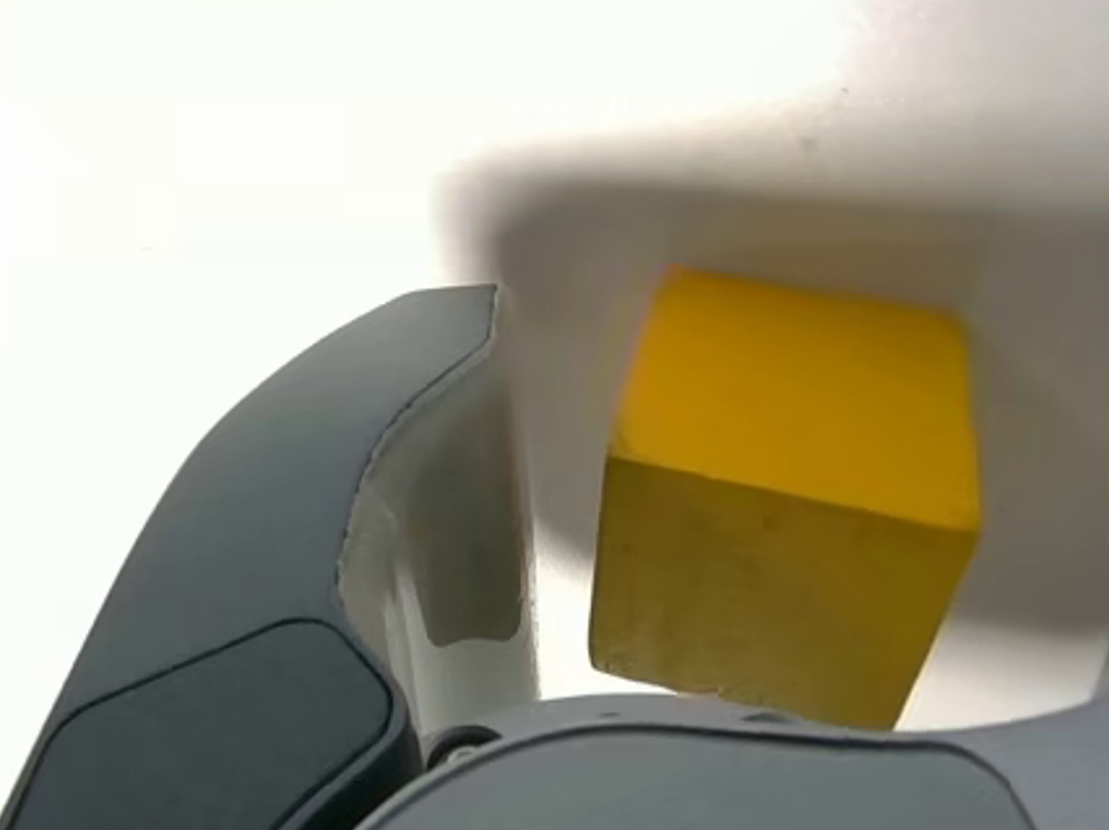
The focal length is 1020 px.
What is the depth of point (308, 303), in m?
0.168
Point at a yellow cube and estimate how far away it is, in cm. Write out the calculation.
Pixel: (782, 490)
Edge pixels: (608, 466), (977, 533)
Apparent span = sqrt((977 - 608)**2 + (533 - 466)**2) = 375 px
Actual span ~ 3.9 cm
Distance = focal length * actual span / apparent span = 1020 * 3.9 / 375 = 10.6 cm
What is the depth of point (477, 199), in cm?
14.6
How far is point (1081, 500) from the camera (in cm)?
14.6
